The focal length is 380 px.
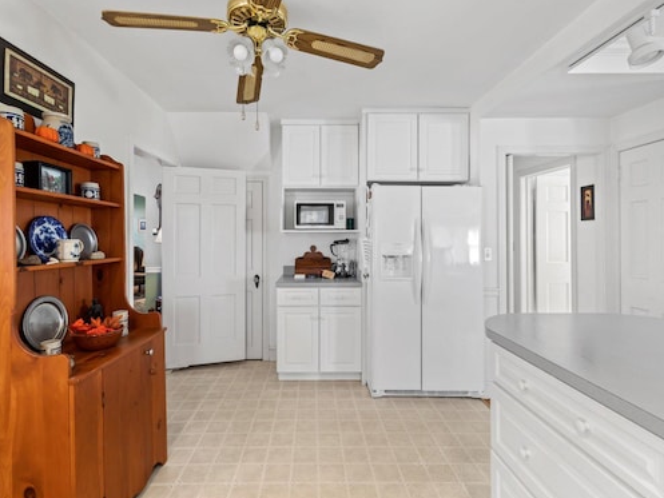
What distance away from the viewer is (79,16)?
6.28 feet

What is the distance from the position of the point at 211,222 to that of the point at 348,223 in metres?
1.40

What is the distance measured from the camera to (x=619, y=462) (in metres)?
1.07

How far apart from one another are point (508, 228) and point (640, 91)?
130 cm

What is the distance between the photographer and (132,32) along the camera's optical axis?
209 centimetres

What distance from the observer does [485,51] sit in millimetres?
2438

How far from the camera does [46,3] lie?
1789 millimetres

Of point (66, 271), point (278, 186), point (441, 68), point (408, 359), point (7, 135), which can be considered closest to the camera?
point (7, 135)

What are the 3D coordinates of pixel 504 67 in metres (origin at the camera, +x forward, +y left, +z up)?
(2.70, -1.19, 1.26)

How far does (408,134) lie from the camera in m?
3.51

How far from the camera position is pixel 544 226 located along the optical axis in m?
4.78

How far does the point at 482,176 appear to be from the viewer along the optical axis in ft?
11.3

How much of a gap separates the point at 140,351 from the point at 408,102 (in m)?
2.80

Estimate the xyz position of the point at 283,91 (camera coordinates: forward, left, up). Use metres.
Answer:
(2.99, 0.39, 1.25)

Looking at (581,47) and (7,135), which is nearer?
(7,135)

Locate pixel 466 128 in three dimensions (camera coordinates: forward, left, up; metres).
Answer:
(3.54, -1.22, 1.10)

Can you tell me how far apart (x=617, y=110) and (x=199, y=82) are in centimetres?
331

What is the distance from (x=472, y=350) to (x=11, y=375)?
3.11 m

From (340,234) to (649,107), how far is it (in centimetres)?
273

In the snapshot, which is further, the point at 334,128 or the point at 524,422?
the point at 334,128

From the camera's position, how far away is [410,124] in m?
3.51

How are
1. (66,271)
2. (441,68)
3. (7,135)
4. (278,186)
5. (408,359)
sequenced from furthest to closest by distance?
1. (278,186)
2. (408,359)
3. (441,68)
4. (66,271)
5. (7,135)

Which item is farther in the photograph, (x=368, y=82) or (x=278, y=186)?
(x=278, y=186)
